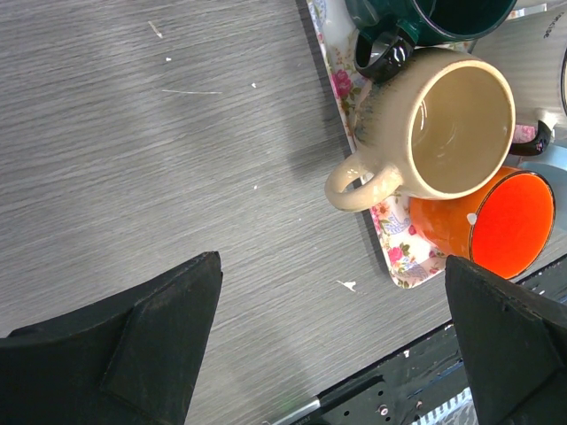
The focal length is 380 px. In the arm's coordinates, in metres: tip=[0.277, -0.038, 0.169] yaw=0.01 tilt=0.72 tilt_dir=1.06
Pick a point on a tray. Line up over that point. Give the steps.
Tray: pixel (415, 260)
Going straight down, the gripper lands at: (251, 188)
Offset right in the image ≈ 0.152 m
Offset up in the image ≈ -0.084 m
Image right, in the arm's axes = (cos(yaw), sin(yaw)) = (cos(0.01), sin(0.01)) = (1.000, 0.010)
Image up, in the arm's axes = (-sin(yaw), cos(yaw)) = (-0.010, 1.000)
Move = offset right × image right + offset up × image up = 0.152 × (1.000, 0.010) + (-0.084) × (-0.010, 1.000) = (0.153, -0.082) m
Goal = tip + move = (0.277, -0.038) + (0.153, -0.082) = (0.430, -0.120) m
Distance to move = √(0.153² + (-0.082)²) = 0.174 m
Already lined up (within 0.02 m)? 0.174 ≥ 0.02, so no
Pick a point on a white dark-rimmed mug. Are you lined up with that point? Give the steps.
White dark-rimmed mug: pixel (566, 52)
Going straight down, the gripper lands at: (251, 188)
Offset right in the image ≈ 0.185 m
Offset up in the image ≈ 0.093 m
Image right, in the arm's axes = (cos(yaw), sin(yaw)) = (cos(0.01), sin(0.01)) = (1.000, 0.010)
Image up, in the arm's axes = (-sin(yaw), cos(yaw)) = (-0.010, 1.000)
Move = offset right × image right + offset up × image up = 0.185 × (1.000, 0.010) + 0.093 × (-0.010, 1.000) = (0.184, 0.095) m
Goal = tip + move = (0.277, -0.038) + (0.184, 0.095) = (0.461, 0.057) m
Distance to move = √(0.184² + 0.095²) = 0.207 m
Lined up (within 0.02 m)? 0.207 ≥ 0.02, so no
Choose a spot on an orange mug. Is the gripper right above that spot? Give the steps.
Orange mug: pixel (488, 226)
Going straight down, the gripper lands at: (251, 188)
Offset right in the image ≈ 0.152 m
Offset up in the image ≈ -0.024 m
Image right, in the arm's axes = (cos(yaw), sin(yaw)) = (cos(0.01), sin(0.01)) = (1.000, 0.010)
Image up, in the arm's axes = (-sin(yaw), cos(yaw)) = (-0.010, 1.000)
Move = offset right × image right + offset up × image up = 0.152 × (1.000, 0.010) + (-0.024) × (-0.010, 1.000) = (0.152, -0.022) m
Goal = tip + move = (0.277, -0.038) + (0.152, -0.022) = (0.429, -0.060) m
Distance to move = √(0.152² + (-0.022)²) = 0.154 m
Lined up (within 0.02 m)? 0.154 ≥ 0.02, so no
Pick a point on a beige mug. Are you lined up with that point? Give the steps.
Beige mug: pixel (433, 117)
Going straight down, the gripper lands at: (251, 188)
Offset right in the image ≈ 0.136 m
Offset up in the image ≈ 0.052 m
Image right, in the arm's axes = (cos(yaw), sin(yaw)) = (cos(0.01), sin(0.01)) = (1.000, 0.010)
Image up, in the arm's axes = (-sin(yaw), cos(yaw)) = (-0.010, 1.000)
Move = offset right × image right + offset up × image up = 0.136 × (1.000, 0.010) + 0.052 × (-0.010, 1.000) = (0.135, 0.053) m
Goal = tip + move = (0.277, -0.038) + (0.135, 0.053) = (0.412, 0.015) m
Distance to move = √(0.135² + 0.053²) = 0.145 m
Lined up (within 0.02 m)? 0.145 ≥ 0.02, so no
